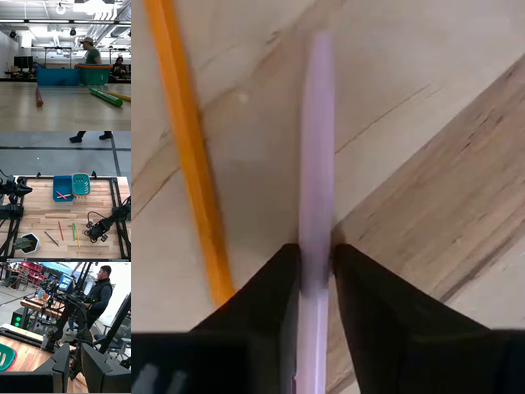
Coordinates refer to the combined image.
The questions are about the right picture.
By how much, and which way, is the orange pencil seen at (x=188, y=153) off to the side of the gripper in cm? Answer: With respect to the gripper tips, the lateral displacement of the orange pencil seen at (x=188, y=153) is 3.9 centimetres left.
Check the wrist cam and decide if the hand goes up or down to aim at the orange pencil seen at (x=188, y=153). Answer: As shown by the wrist cam, the gripper reaches the orange pencil seen at (x=188, y=153) in aim by moving up.
